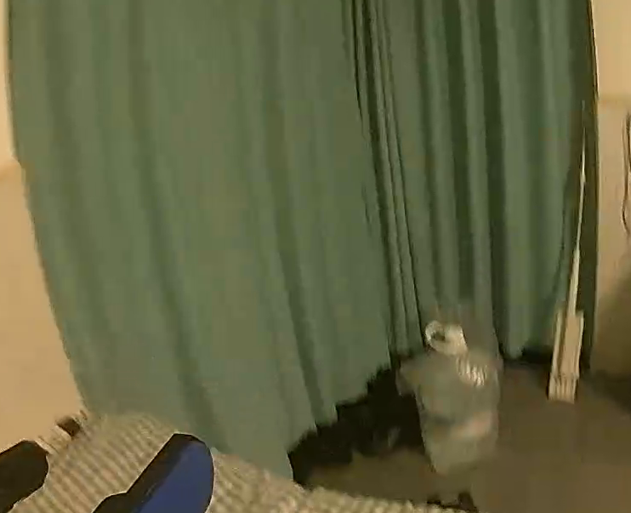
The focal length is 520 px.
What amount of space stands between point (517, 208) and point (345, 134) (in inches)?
29.46

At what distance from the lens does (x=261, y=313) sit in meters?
1.536

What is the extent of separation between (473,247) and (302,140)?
889 millimetres

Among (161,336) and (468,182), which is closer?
(161,336)

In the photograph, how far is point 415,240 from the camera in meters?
2.234

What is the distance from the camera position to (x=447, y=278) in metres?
2.233

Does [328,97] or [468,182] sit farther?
[468,182]

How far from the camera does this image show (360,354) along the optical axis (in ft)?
6.875

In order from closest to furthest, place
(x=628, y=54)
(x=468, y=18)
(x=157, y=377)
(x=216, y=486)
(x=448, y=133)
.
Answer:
(x=216, y=486)
(x=157, y=377)
(x=628, y=54)
(x=468, y=18)
(x=448, y=133)

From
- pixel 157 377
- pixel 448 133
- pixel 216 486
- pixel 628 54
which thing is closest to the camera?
pixel 216 486

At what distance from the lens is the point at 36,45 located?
2.705ft

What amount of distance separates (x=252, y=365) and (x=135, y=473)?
76.6cm

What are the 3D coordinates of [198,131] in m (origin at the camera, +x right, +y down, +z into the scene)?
(-0.306, -0.315, 1.293)

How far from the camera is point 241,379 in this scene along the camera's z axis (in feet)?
4.765

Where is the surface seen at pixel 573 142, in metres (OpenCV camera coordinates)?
(0.993, -0.466, 1.851)

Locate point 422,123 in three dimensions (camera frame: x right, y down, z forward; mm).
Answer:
(427, -554, 2101)

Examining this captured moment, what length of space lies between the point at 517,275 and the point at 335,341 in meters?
0.812

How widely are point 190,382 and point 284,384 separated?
1.426 ft

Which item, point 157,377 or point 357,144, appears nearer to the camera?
point 157,377

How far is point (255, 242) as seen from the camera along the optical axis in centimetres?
151.5

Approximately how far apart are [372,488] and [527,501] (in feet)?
1.640

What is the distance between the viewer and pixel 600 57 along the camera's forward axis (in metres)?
1.658

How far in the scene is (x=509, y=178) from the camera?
1.965m
